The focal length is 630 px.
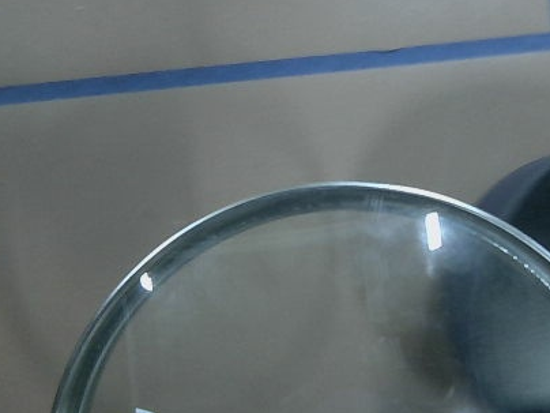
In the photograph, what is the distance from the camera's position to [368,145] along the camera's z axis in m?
0.335

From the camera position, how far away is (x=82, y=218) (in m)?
0.340

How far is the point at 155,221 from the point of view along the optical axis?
13.34 inches

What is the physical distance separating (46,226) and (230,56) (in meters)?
0.132

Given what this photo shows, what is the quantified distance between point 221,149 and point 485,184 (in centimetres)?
14.2

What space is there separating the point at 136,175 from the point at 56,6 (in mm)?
100

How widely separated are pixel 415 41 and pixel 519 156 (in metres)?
0.083

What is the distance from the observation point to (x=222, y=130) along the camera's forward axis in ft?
1.111

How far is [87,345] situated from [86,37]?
0.193m

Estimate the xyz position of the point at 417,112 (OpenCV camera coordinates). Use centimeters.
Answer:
(7.6, -5.0, 33.5)

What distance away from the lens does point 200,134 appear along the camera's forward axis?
33.9cm

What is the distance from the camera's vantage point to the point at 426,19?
336 millimetres

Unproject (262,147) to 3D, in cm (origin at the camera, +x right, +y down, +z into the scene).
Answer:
(-0.7, -3.1, 33.8)

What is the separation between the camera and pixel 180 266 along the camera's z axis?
0.725 ft

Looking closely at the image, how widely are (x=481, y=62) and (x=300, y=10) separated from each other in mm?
101

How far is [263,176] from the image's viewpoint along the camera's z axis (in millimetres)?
338

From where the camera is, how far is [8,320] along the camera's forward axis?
1.117 ft

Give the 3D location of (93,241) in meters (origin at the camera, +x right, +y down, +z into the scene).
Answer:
(-0.095, 0.019, 0.340)
